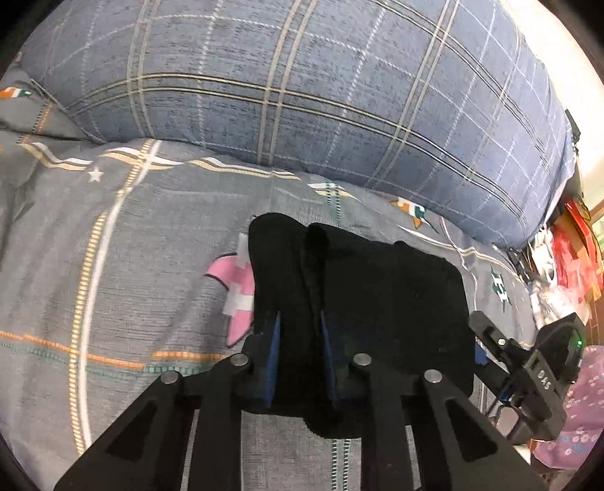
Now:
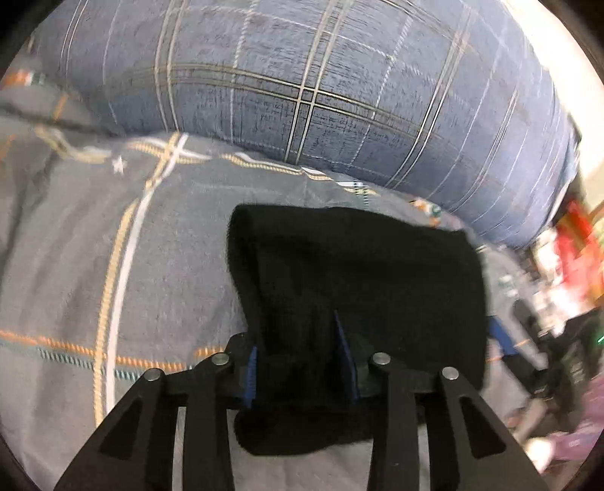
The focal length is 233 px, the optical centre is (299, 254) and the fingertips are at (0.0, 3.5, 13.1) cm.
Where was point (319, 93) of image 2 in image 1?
[286, 93]
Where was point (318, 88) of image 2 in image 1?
[284, 88]
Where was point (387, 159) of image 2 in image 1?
[362, 158]
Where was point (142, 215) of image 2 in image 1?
[113, 223]
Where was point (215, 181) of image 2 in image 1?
[184, 187]
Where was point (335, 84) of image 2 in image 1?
[302, 83]
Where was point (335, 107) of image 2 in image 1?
[303, 107]
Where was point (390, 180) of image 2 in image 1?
[369, 180]
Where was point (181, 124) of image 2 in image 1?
[155, 131]
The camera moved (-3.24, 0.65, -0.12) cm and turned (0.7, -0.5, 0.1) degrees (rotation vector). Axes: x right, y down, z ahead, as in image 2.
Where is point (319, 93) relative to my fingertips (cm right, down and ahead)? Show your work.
Match in image 1: (286, 93)
Lens distortion: too large to triangulate
Depth ≈ 20.0 cm
Right of the camera ≈ 2.0 cm
Down from the camera ≈ -16.8 cm
Offset = (right, down, depth) - fingertips = (2.0, -16.8, 20.0) - (0.0, 3.5, 13.1) = (2.0, -20.3, 6.9) cm
Between the fingers? no
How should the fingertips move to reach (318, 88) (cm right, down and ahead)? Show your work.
Match in image 1: (284, 88)
Lens distortion: too large to triangulate
Depth ≈ 19.5 cm
Right of the camera ≈ 1.9 cm
Down from the camera ≈ -17.1 cm
Offset = (right, down, depth) - fingertips = (1.9, -17.1, 19.5) - (0.0, 3.5, 13.1) = (1.9, -20.6, 6.4) cm
Between the fingers? no
